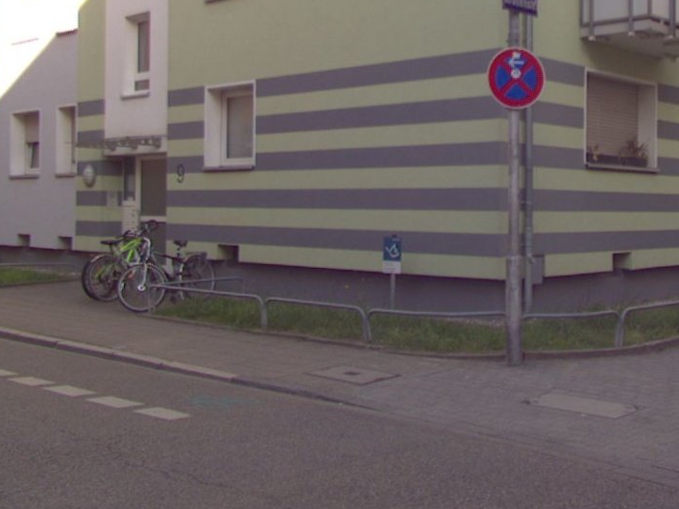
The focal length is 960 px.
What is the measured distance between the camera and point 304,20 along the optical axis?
554 inches

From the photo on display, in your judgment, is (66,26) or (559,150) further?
(66,26)

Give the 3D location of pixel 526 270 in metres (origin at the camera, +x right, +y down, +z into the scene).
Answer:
(2.38, 0.19, 12.00)

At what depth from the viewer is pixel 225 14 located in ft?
50.6

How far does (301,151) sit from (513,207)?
12.3 ft

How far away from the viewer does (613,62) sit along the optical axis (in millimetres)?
13479

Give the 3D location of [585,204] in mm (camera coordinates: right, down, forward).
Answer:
(3410, -674, 13024)

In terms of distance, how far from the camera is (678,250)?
15.1 m

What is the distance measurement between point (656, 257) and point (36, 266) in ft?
41.2

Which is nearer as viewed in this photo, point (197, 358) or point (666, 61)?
point (197, 358)

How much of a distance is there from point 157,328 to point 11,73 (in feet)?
33.2

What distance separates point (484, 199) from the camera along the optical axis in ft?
38.7

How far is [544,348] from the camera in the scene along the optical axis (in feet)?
33.8

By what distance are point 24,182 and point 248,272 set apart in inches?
306

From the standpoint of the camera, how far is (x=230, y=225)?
15394 mm

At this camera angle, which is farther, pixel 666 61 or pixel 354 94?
pixel 666 61

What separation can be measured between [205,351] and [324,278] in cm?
330

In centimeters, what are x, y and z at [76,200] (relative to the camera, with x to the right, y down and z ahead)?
(-502, -103, 1878)

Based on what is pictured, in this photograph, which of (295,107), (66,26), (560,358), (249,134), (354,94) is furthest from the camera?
(66,26)

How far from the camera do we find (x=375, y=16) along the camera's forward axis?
13.0 metres

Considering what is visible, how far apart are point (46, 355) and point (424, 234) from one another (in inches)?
189

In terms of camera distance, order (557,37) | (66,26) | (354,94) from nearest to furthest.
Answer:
(557,37), (354,94), (66,26)

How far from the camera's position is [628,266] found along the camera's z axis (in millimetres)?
14101
